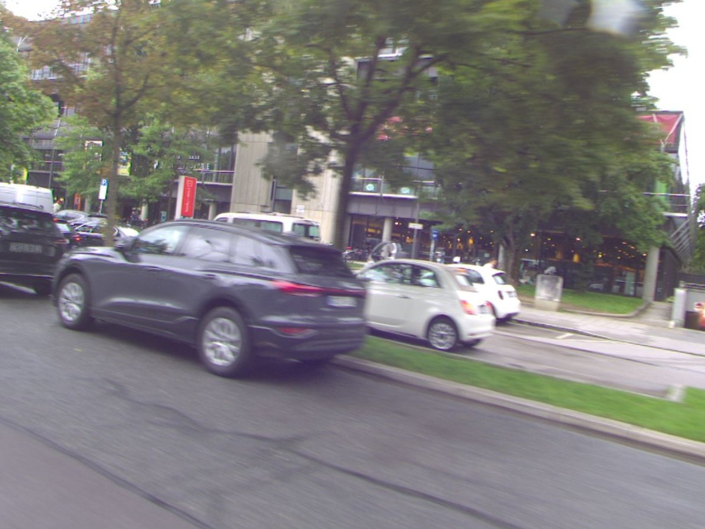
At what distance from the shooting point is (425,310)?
33.6ft

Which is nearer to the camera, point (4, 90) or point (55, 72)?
point (55, 72)

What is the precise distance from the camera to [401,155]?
1109 centimetres

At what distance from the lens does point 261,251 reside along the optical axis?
257 inches

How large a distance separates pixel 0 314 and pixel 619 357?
38.4 feet

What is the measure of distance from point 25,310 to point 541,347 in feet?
32.7

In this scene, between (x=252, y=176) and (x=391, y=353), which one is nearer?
(x=391, y=353)

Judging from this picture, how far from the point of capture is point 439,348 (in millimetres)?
10011

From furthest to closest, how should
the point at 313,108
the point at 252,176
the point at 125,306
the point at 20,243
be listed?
the point at 252,176 > the point at 20,243 > the point at 313,108 > the point at 125,306

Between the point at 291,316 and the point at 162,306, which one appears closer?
the point at 291,316

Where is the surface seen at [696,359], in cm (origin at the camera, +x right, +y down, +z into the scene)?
(834, 220, 1395)

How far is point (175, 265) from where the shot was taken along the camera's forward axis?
7.04m

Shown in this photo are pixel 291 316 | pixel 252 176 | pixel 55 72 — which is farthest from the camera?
pixel 252 176

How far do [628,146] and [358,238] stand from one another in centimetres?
3325

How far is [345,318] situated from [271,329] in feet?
3.32

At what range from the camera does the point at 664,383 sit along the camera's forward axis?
32.4ft

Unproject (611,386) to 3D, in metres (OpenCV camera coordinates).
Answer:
(3.96, 1.80, 8.84)

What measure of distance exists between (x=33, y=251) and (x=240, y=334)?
5.66 metres

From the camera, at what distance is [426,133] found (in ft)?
35.3

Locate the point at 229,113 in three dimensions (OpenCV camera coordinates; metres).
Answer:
(-2.41, -2.86, 11.41)

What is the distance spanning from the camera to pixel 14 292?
10.7 meters

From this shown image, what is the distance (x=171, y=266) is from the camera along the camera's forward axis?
23.0ft

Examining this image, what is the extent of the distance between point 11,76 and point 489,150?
12637 millimetres
